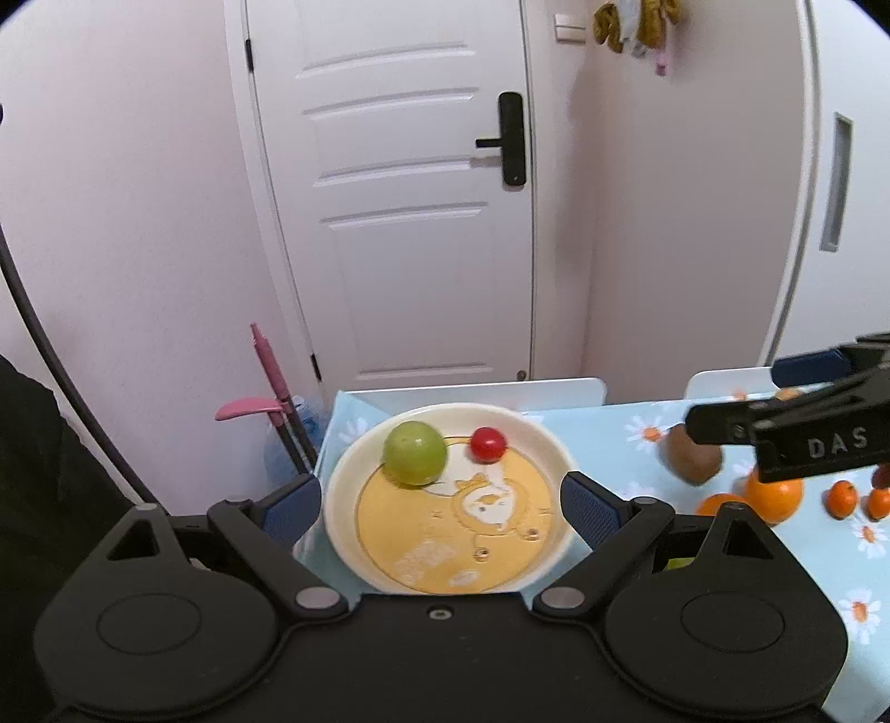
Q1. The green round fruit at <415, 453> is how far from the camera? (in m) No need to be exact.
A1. approx. 0.32 metres

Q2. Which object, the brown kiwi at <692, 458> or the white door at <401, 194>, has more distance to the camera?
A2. the white door

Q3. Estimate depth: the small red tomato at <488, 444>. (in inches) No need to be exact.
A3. approx. 14 inches

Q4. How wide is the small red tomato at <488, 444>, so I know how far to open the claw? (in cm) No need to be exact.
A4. approx. 3 centimetres

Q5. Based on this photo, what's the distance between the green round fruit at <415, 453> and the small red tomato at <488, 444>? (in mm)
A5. approx. 68 millimetres

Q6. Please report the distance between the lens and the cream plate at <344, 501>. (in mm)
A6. approx. 320 millimetres

